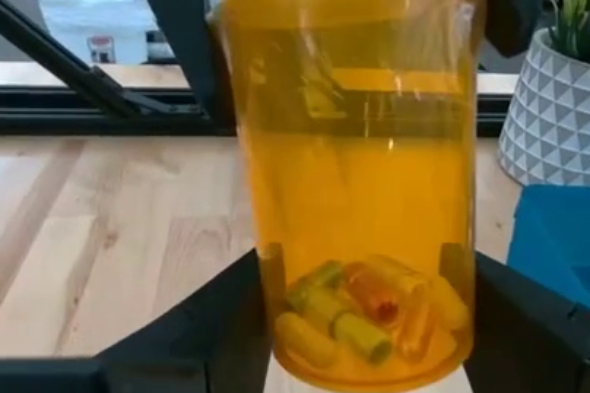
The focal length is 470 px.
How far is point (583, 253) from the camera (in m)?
0.351
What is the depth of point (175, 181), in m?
0.413
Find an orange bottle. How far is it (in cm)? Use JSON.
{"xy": [345, 148], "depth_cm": 7.0}
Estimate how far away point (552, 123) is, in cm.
39.5
